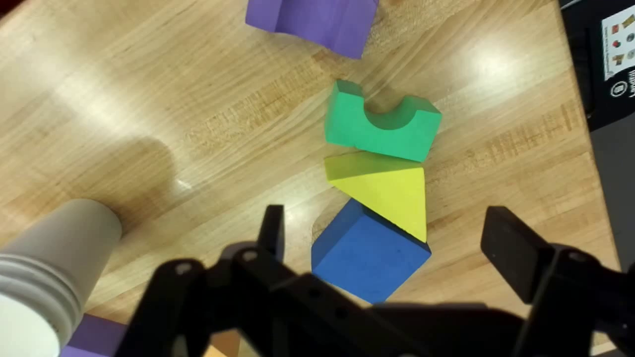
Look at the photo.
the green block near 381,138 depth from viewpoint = 0.255 meters.
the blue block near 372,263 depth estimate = 0.310 meters.
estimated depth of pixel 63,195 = 0.316 meters.
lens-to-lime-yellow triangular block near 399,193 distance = 0.276 meters.
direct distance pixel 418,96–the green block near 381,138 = 0.053 meters.
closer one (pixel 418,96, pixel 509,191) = Pixel 418,96.
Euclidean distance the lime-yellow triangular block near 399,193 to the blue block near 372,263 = 0.071 meters.
